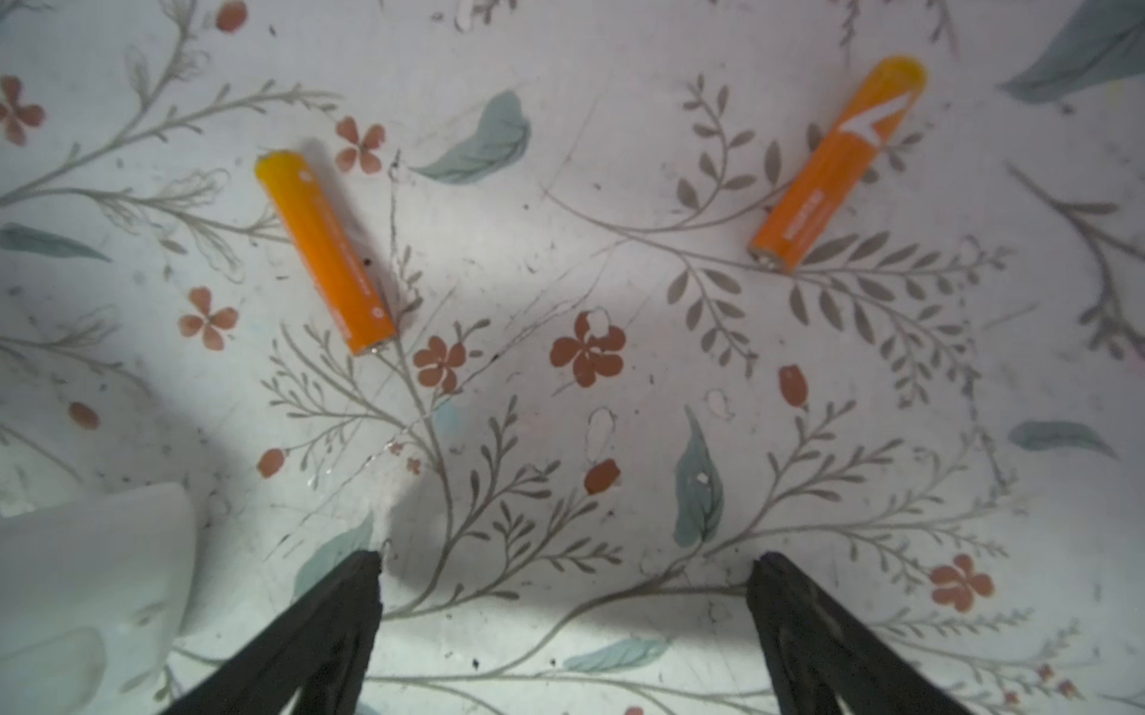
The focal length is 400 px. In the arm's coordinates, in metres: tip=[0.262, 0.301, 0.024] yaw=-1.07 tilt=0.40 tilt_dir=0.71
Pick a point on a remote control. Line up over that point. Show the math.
Remote control: at (93, 588)
Where the gripper would land: (566, 559)
Gap right in the picture: about -0.091 m
Gap up in the picture: about 0.007 m (as if seen from straight overhead; perspective puts the point's pixel below the landing spot)
Picture right, in the arm's axes = (cos(yaw), sin(yaw)) = (cos(-1.07), sin(-1.07)) = (0.480, -0.877)
Picture up, in the arm's axes = (-sin(yaw), cos(yaw)) = (0.877, 0.480)
Move = gap right * picture right + gap up * picture up = -0.091 * (0.480, -0.877) + 0.007 * (0.877, 0.480) = (-0.038, 0.083) m
New position = tip + move = (0.262, 0.301) + (-0.038, 0.083) = (0.224, 0.384) m
Distance to move = sqrt((-0.038)^2 + 0.083^2) = 0.091 m
Already lined up (within 0.02 m)? 0.091 >= 0.02, so no
